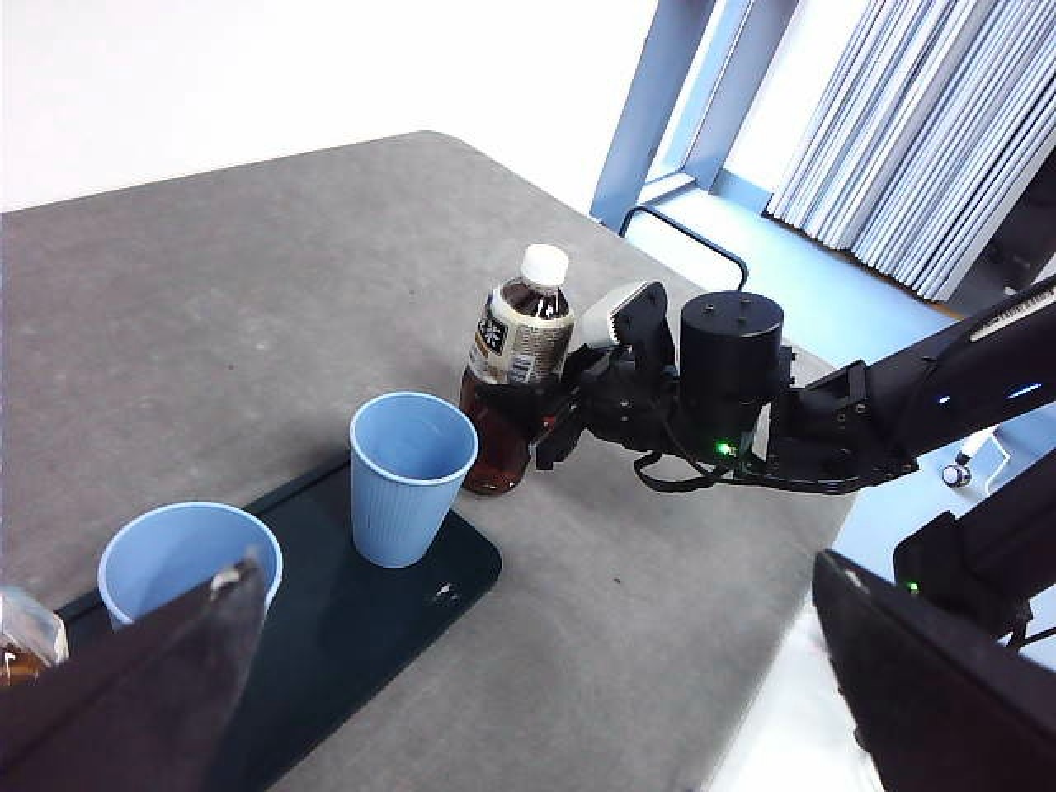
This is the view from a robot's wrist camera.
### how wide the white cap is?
3.0 cm.

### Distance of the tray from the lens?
50.4 cm.

